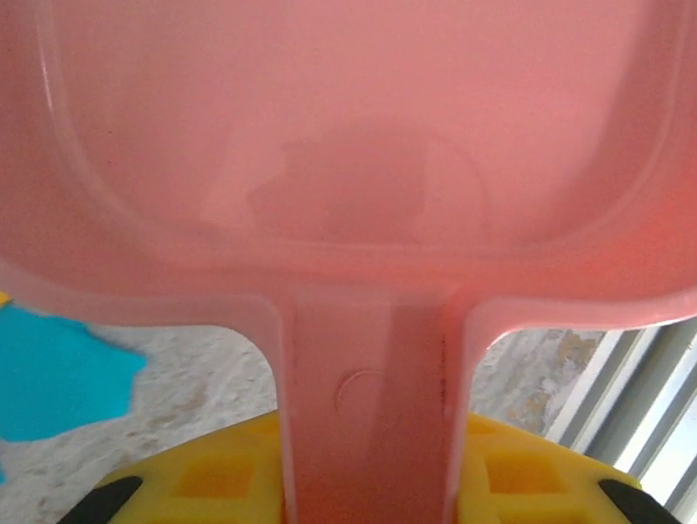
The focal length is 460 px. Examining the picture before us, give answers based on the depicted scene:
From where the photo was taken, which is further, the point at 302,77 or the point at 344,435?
the point at 302,77

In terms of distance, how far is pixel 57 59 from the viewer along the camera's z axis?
8.7 centimetres

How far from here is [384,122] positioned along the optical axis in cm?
8.9

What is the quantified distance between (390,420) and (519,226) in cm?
4.9

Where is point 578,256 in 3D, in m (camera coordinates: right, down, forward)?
(0.042, -0.001, 0.083)

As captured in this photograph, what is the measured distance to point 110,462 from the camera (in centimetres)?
22.4

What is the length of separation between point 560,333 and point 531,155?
14.9cm

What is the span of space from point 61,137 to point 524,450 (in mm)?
98

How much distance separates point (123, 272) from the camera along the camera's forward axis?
0.073m

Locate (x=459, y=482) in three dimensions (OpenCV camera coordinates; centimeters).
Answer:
(1.5, 3.0, 6.3)

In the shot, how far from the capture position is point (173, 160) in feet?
0.297

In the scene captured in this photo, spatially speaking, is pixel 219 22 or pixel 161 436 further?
pixel 161 436

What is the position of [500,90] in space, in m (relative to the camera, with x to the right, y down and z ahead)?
(0.029, -0.033, 0.087)

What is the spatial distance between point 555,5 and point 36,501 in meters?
0.292

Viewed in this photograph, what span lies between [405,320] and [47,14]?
0.282ft

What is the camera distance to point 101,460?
0.224m

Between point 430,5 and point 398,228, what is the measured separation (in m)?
0.042

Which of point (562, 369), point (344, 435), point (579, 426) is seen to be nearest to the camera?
point (344, 435)

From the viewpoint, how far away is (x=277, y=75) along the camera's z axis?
0.287ft

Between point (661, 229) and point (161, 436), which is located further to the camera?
point (161, 436)

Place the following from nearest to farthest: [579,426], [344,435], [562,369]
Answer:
[344,435] < [562,369] < [579,426]

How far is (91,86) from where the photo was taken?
0.088 metres

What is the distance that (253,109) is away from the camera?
0.089m
